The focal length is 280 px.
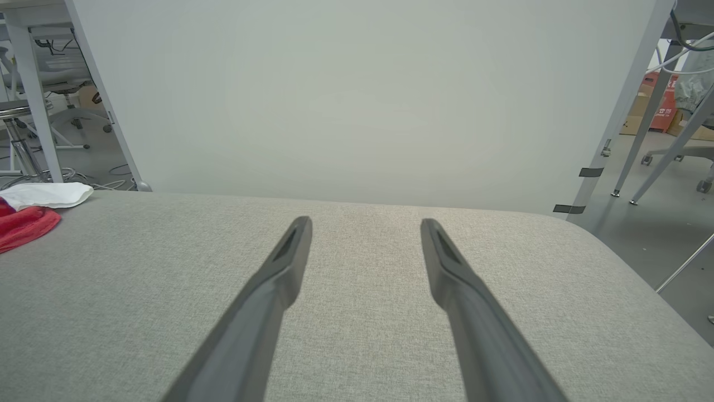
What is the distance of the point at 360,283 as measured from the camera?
30.2 centimetres

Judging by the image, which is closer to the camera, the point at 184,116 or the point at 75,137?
the point at 184,116

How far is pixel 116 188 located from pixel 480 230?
5.522 ft

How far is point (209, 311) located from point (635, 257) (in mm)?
1330

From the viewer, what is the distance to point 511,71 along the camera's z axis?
503 mm

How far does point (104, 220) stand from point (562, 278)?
2.120 feet

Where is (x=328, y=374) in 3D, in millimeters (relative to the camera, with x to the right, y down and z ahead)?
(-23, 140, 218)

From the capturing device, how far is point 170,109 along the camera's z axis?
676mm

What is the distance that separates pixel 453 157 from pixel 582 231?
270 millimetres

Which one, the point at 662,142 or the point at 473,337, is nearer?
the point at 473,337

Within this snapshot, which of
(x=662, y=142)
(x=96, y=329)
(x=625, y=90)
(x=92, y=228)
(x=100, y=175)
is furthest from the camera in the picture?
(x=662, y=142)

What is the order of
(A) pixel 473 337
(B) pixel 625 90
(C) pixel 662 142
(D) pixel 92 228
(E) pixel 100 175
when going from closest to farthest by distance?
(A) pixel 473 337, (D) pixel 92 228, (B) pixel 625 90, (E) pixel 100 175, (C) pixel 662 142

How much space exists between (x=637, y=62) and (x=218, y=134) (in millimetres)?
882

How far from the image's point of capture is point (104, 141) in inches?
80.41

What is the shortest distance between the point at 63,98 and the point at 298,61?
2.79 meters

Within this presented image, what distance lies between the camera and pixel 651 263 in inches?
35.81

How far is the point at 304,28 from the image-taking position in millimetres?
531

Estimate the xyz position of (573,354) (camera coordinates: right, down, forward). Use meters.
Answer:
(0.194, 0.138, 0.237)

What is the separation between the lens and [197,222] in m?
0.41

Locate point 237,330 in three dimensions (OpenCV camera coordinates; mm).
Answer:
(-27, 30, 62)

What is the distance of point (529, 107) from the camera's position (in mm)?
527

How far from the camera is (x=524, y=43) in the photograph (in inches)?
18.82

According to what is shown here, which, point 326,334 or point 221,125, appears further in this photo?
point 221,125
